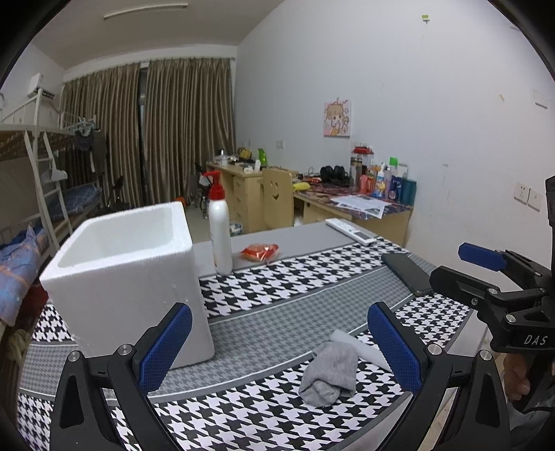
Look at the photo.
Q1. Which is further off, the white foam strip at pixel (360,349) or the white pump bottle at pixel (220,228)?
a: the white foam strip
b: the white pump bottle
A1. b: the white pump bottle

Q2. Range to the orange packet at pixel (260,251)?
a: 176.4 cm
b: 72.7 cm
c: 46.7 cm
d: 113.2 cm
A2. c: 46.7 cm

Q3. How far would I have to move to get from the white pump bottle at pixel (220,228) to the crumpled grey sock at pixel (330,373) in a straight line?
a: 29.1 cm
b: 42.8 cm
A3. a: 29.1 cm

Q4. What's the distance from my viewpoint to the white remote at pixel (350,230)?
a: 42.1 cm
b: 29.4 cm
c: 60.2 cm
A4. c: 60.2 cm

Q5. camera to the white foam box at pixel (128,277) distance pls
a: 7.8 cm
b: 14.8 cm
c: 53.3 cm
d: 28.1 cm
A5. b: 14.8 cm

